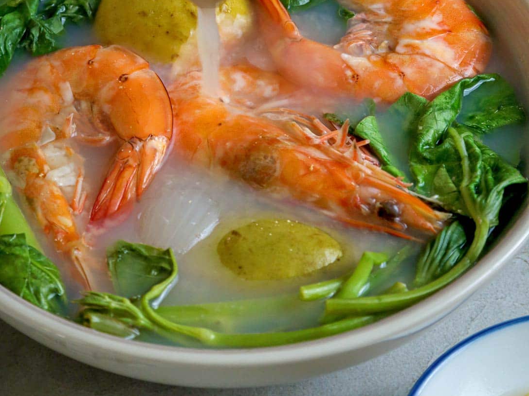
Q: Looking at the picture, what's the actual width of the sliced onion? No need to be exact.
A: 0.03 meters
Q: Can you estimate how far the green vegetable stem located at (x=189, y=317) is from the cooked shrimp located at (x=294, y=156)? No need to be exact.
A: 0.07 meters
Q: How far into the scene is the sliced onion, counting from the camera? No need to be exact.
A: 0.41 meters
